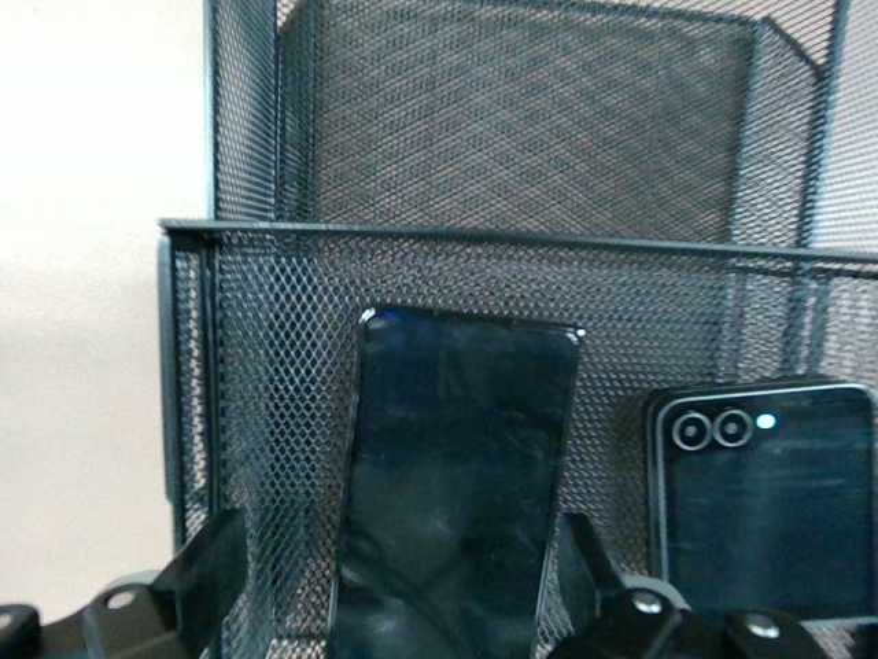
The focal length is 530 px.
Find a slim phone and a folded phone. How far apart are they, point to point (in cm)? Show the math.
Slim phone: at (461, 479), depth ≈ 17.5 cm
Folded phone: at (767, 479), depth ≈ 17.2 cm
Gap across the image ≈ 10.0 cm
Depth gap = 17.5 - 17.2 = 0.3 cm
Total distance = √(gap across the image² + depth gap²) = √(10.0² + 0.3²) = 10.0 cm
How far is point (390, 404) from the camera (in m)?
0.17
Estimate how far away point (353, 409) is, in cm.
17.2
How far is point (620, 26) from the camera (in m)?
0.29
